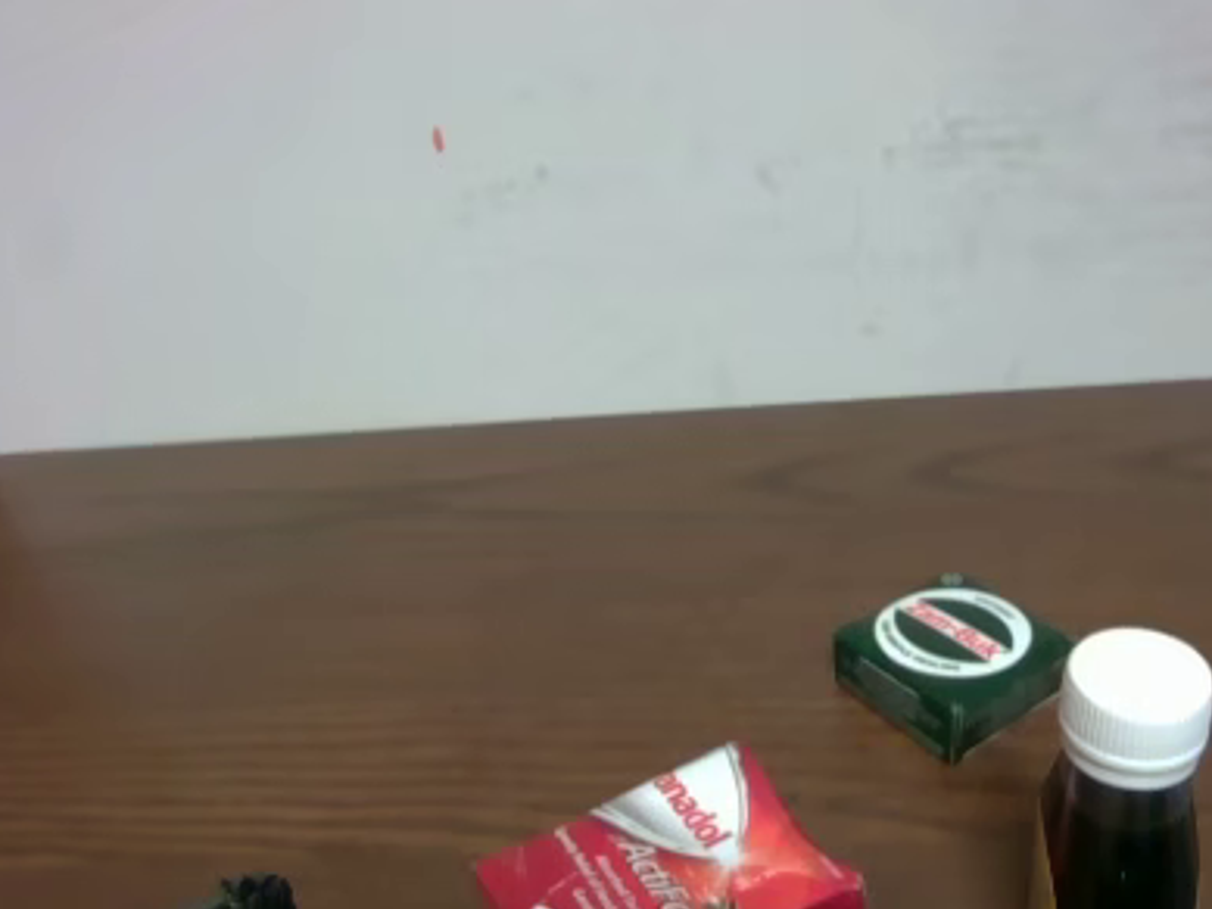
- Checking: how far is the small dark bottle from my camera right now (millimeters)? Reply in plain English.
- 217 mm from the camera.
- 50 mm: is the white ribbed cap wider than that?
- nope
- Set the gripper width for the green box at x=948, y=658: how wide is it (millimeters)? Reply in plain English.
- I'd say 64 mm.
